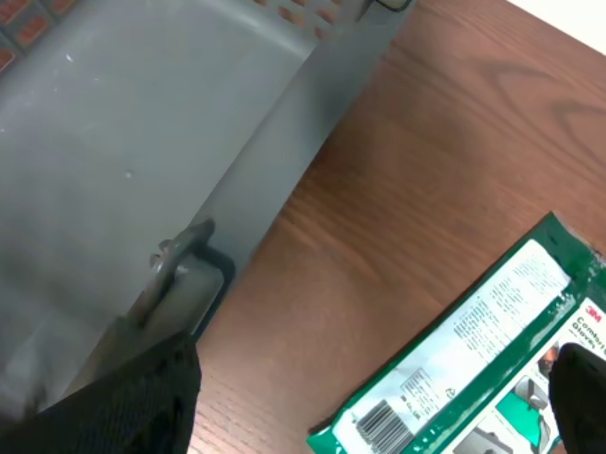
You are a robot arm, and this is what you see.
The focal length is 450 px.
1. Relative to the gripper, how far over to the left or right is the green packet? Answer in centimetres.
6.9 right
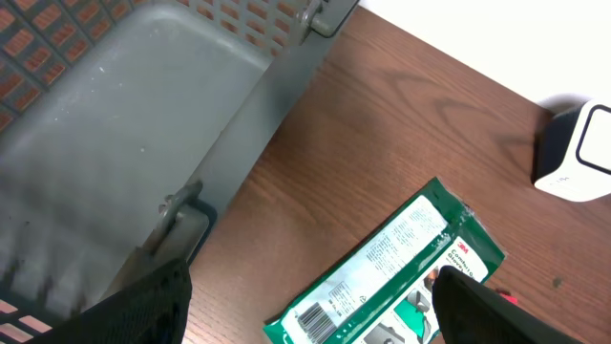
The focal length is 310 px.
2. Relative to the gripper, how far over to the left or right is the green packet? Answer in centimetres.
6.7 right
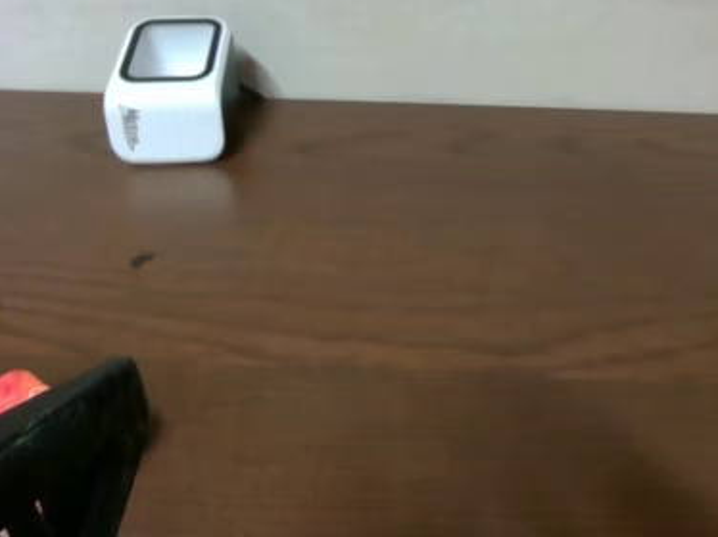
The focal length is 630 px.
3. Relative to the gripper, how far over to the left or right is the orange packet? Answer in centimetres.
19.0 left
